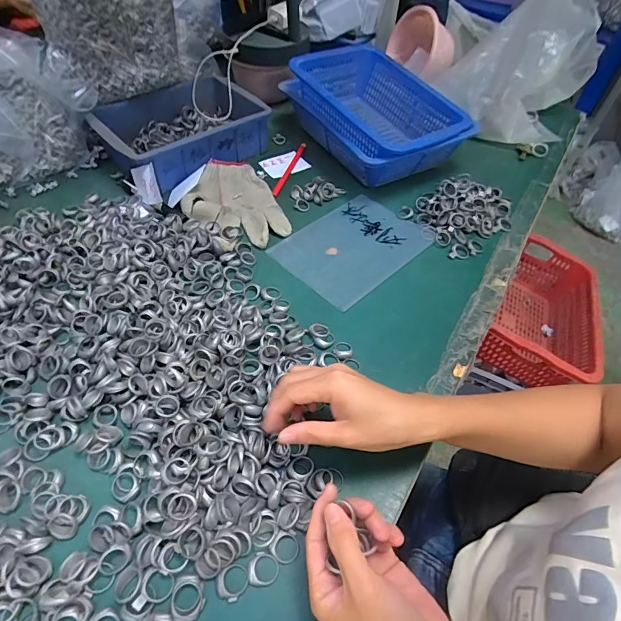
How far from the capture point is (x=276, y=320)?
45.6 centimetres

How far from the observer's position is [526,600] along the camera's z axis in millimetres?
254

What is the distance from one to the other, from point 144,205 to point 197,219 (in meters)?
0.097

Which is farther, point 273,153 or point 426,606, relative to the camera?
point 273,153

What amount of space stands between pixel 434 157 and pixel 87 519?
0.634m

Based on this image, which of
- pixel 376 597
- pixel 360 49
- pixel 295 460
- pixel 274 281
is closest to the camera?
pixel 376 597

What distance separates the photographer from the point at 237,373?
0.405m

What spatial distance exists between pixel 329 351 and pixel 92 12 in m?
0.604

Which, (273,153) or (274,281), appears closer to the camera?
(274,281)

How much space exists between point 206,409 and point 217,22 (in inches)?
38.43

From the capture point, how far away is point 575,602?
0.217 meters

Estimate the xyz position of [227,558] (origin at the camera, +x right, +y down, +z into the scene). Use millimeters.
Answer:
(-65, 194, 308)

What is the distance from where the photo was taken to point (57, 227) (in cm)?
55.5

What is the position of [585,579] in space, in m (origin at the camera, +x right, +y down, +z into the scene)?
(0.158, 0.154, 0.220)

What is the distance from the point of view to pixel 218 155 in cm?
65.5

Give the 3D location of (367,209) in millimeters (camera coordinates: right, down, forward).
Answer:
(88, -155, 602)

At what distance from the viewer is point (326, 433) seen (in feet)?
1.003

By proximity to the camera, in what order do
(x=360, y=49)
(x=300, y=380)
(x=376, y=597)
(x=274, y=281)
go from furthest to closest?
(x=360, y=49), (x=274, y=281), (x=300, y=380), (x=376, y=597)

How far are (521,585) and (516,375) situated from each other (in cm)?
76.8

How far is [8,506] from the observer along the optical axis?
0.330m

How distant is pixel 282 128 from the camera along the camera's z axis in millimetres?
753

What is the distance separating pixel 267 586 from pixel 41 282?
1.408 ft
